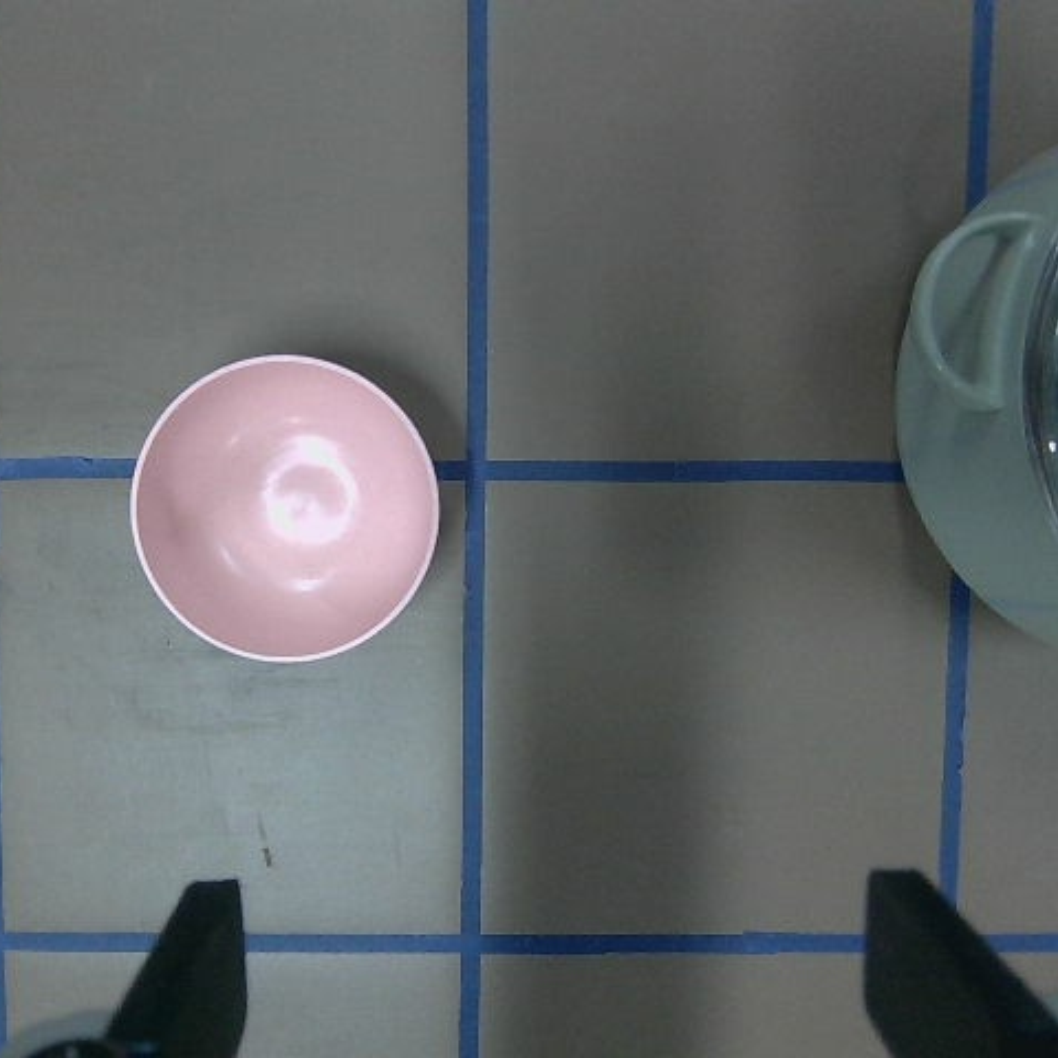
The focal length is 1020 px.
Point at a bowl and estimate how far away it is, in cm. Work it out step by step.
Location: (287, 508)
Endpoints: (131, 508), (437, 508)
Span in the image = 437 − 131 = 306 px
Actual span ≈ 13.5 cm
Distance from the camera = focal length × actual span / span in the image = 1020 × 13.5 / 306 = 45.0 cm
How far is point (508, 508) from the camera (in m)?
0.500
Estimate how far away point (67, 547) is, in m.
0.502
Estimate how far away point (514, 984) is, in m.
0.515
